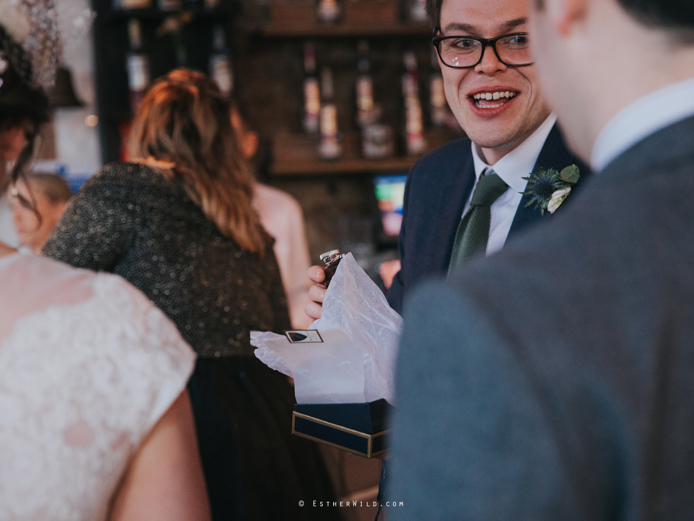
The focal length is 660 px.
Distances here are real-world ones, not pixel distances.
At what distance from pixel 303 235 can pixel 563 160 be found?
82.8 inches

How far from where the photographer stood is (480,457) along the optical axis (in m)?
0.46

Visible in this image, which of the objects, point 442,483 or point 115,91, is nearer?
point 442,483

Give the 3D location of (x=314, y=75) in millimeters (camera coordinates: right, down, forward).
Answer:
(-193, -1081, 3888)

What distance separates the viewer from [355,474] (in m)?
1.61

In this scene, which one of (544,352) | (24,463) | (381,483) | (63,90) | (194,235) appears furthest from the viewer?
(63,90)

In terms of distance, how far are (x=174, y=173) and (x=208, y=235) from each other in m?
0.21

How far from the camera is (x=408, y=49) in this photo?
13.0 ft

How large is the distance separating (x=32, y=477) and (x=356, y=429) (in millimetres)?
439

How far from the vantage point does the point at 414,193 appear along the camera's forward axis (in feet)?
5.39

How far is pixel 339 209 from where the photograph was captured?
4.07 meters

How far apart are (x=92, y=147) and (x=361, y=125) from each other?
60.4 inches

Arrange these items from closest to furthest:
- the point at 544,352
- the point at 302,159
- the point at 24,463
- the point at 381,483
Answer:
1. the point at 544,352
2. the point at 24,463
3. the point at 381,483
4. the point at 302,159

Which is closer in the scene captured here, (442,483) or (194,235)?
(442,483)

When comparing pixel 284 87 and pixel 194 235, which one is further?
pixel 284 87

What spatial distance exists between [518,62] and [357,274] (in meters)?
0.68

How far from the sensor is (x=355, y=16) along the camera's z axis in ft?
12.3

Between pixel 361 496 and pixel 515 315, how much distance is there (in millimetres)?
985

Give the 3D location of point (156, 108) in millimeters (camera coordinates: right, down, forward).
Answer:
(-590, -468, 2054)

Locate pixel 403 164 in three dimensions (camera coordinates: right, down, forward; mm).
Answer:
(325, -558, 3838)

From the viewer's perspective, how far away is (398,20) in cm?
382

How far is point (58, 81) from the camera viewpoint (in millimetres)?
3248

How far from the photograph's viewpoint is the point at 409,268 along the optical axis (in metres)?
1.55
